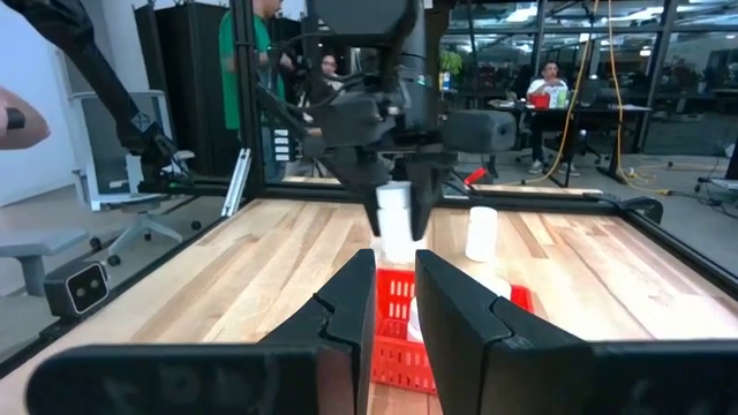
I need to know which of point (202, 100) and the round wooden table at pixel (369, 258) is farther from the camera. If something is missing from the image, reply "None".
None
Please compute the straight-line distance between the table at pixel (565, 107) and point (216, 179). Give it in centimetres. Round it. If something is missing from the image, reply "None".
The distance is about 352 cm.
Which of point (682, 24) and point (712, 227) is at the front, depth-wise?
Looks like point (712, 227).
